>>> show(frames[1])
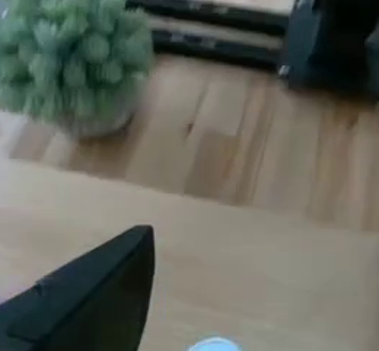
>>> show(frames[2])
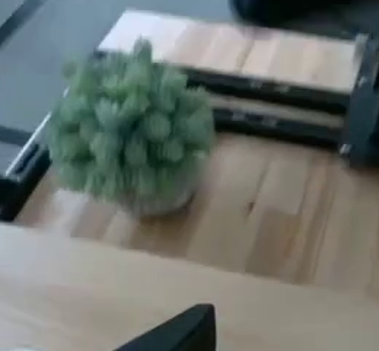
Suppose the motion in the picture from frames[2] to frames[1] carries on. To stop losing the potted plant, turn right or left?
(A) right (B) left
(B)
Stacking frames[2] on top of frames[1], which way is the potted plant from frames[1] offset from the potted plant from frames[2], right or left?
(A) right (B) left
(B)
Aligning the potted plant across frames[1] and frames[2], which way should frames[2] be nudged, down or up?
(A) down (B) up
(B)
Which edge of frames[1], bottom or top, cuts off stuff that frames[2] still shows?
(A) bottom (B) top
(B)
